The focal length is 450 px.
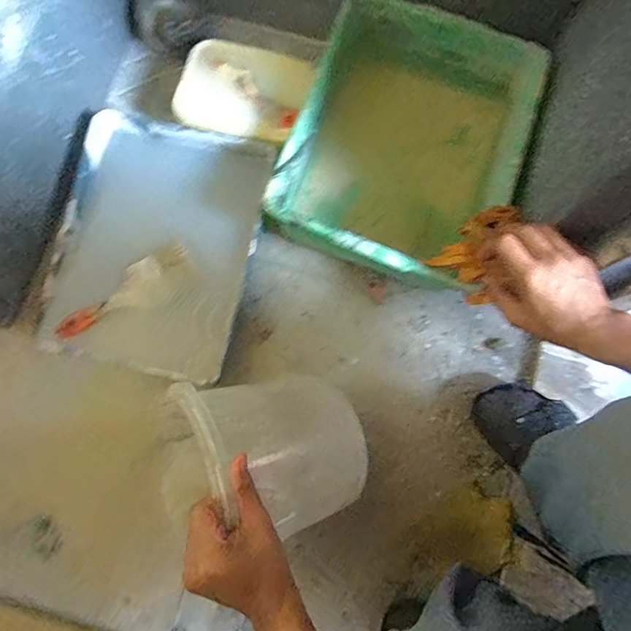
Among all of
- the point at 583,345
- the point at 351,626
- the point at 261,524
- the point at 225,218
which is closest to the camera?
the point at 261,524

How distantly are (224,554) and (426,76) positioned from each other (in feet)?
2.34

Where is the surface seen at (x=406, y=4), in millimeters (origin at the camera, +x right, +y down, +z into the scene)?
(136, -466, 679)

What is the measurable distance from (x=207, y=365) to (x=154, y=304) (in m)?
0.12

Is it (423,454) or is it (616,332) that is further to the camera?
(423,454)

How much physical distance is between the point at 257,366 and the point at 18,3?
0.57 m

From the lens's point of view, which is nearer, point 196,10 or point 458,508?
point 458,508

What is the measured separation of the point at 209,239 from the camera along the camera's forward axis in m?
0.73

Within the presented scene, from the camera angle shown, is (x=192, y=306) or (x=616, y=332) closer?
(x=616, y=332)

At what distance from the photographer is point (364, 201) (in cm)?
77.3

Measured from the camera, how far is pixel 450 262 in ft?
1.88

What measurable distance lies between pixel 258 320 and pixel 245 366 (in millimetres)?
74

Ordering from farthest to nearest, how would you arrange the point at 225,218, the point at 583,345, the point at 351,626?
1. the point at 225,218
2. the point at 351,626
3. the point at 583,345

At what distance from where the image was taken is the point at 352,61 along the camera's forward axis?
716mm

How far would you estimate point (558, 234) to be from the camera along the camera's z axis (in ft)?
1.62

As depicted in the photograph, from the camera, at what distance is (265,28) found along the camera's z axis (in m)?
0.79

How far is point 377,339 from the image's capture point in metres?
0.71

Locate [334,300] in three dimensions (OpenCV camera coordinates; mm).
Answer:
(29, -24, 717)

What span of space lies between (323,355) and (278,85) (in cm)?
41.3

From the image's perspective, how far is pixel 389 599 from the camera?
24.51 inches

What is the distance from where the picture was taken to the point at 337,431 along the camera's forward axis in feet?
1.72

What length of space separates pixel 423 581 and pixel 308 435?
1.003ft

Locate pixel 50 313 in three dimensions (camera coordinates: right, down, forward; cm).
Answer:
(-39.2, -0.3, 67.2)
